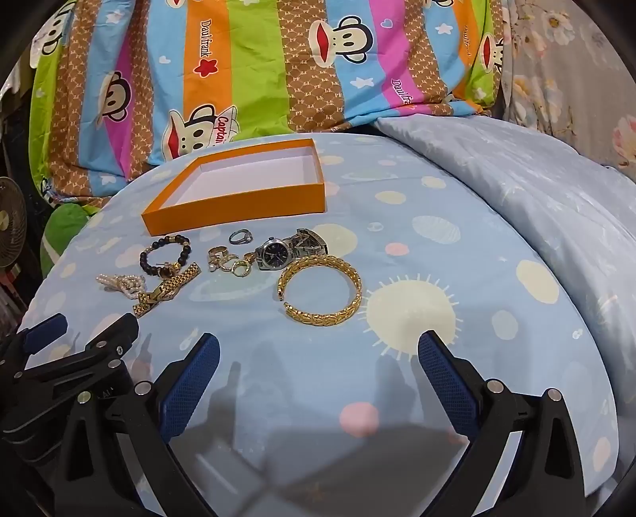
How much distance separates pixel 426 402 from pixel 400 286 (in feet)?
0.27

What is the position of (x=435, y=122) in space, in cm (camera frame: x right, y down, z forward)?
(27.6, -34.6, 46.5)

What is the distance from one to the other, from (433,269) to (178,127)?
64.2 centimetres

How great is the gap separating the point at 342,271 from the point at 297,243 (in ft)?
0.14

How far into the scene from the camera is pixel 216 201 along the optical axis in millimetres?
222

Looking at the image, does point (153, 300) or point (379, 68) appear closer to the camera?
point (153, 300)

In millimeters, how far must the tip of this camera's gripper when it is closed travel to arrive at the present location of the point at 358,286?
50

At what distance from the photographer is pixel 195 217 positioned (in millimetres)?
231

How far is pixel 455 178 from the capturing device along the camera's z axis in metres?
0.30

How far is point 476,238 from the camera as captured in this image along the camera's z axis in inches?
7.92

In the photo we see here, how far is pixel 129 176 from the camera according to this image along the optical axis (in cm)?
51.2

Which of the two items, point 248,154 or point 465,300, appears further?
point 248,154

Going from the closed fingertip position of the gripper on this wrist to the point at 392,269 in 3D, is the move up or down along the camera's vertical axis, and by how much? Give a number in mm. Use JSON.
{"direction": "up", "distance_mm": 35}

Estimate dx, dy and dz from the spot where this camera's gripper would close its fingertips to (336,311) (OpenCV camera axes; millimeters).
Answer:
(10, -9, 27)

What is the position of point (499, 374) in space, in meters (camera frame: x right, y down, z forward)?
(0.108, 0.064, 0.108)

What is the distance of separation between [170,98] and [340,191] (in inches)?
21.99

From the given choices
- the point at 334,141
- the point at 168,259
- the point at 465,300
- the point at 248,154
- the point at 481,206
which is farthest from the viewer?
the point at 334,141

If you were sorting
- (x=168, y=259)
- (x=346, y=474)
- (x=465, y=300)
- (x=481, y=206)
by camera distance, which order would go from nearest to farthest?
1. (x=346, y=474)
2. (x=465, y=300)
3. (x=168, y=259)
4. (x=481, y=206)

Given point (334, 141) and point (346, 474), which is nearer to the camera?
point (346, 474)

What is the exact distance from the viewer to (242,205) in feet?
0.75

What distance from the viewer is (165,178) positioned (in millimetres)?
397

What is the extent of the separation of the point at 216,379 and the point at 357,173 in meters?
0.30

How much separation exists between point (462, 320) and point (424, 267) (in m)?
0.05

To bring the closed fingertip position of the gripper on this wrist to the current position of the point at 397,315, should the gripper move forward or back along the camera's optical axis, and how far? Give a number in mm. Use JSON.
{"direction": "forward", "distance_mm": 20}

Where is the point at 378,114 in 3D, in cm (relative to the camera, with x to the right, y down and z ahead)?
(14.7, -38.4, 51.7)

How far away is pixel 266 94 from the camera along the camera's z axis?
49.8cm

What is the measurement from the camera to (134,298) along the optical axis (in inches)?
6.71
